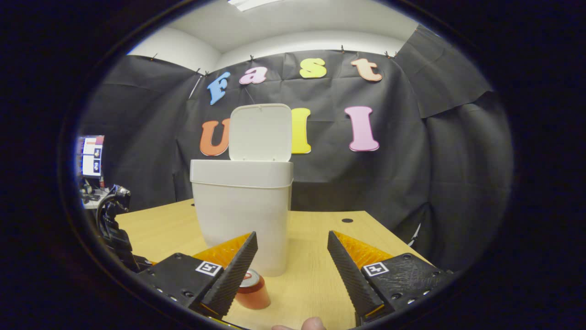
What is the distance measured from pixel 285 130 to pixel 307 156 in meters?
0.388

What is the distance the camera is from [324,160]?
29.97 inches

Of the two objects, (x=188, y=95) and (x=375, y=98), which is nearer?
(x=375, y=98)

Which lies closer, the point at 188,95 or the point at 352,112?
the point at 352,112

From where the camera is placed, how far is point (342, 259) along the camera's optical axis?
9.3cm

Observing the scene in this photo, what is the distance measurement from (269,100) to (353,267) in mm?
999

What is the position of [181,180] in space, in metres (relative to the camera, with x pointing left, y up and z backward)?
(0.962, -0.100, -0.961)

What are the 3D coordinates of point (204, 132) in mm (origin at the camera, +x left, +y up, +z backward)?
(698, 326, -931)

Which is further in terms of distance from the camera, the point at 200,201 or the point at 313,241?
the point at 313,241

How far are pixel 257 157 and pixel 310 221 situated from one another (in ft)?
1.419

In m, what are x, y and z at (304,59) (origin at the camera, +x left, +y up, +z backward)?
(-0.076, 0.962, -0.808)

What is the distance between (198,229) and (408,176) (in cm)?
107.6

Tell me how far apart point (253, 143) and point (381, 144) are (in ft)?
2.150

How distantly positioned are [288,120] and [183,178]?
43.14 inches

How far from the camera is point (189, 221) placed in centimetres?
49.5

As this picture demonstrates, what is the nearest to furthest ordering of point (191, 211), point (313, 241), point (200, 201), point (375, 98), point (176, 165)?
1. point (200, 201)
2. point (313, 241)
3. point (191, 211)
4. point (375, 98)
5. point (176, 165)

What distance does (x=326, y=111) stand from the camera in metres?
0.770

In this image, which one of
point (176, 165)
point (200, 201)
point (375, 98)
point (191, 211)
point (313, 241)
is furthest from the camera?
point (176, 165)

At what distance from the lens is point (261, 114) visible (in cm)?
40.5

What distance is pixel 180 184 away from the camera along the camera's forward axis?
3.165ft

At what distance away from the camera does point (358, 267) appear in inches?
2.84

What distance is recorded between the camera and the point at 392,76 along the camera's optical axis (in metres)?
0.596

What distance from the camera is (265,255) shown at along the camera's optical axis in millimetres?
237
